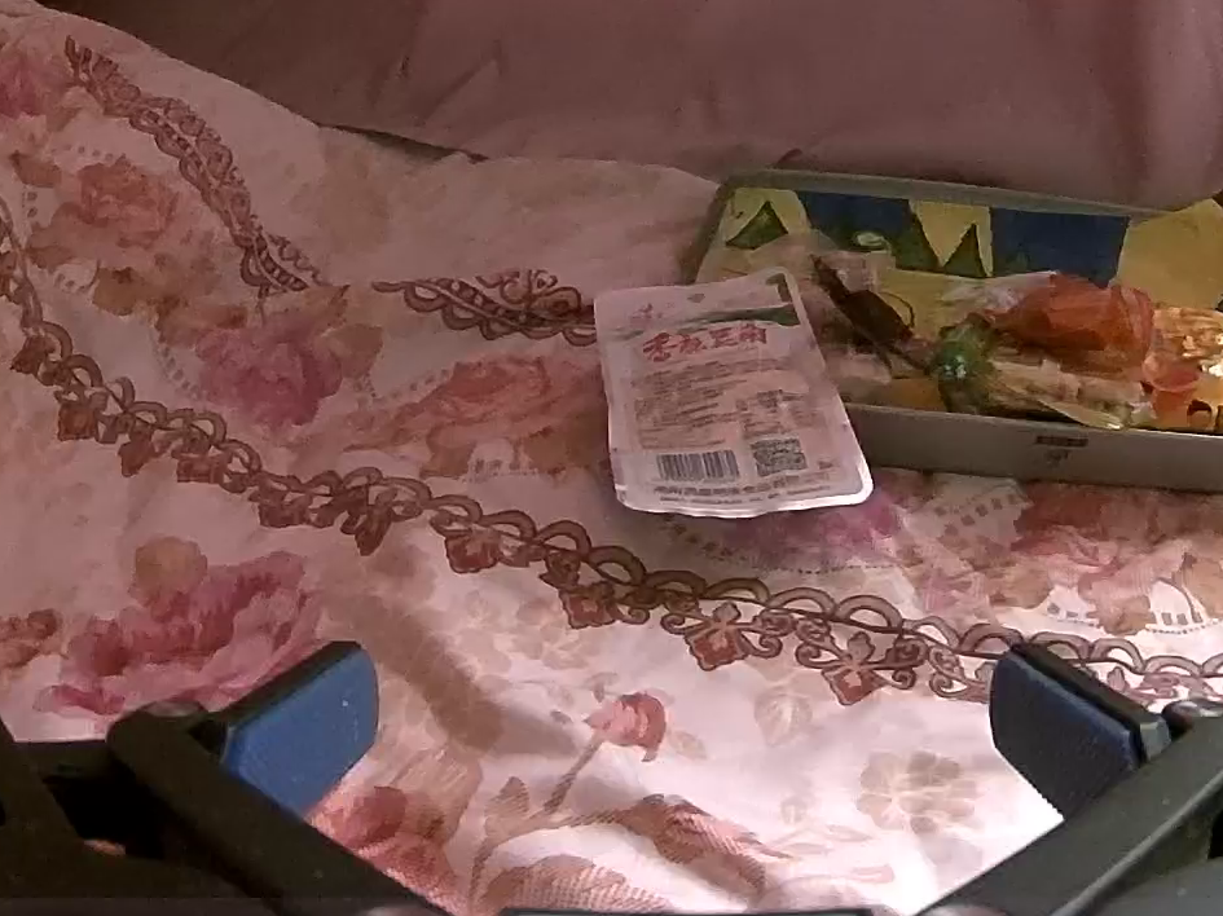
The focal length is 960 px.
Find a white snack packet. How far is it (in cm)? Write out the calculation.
Pixel: (727, 417)
Edges: (608, 414), (831, 384)
Apparent size = √((831 - 608)² + (414 - 384)²) = 225 px
Actual size ≈ 9.6 cm
Depth = focal length · actual size / apparent size = 960 · 9.6 / 225 = 41.0 cm
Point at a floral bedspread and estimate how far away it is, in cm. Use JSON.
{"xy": [66, 382], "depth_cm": 42.2}
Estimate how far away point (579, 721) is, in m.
0.274
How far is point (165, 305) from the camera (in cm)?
46.9
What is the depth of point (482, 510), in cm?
38.8
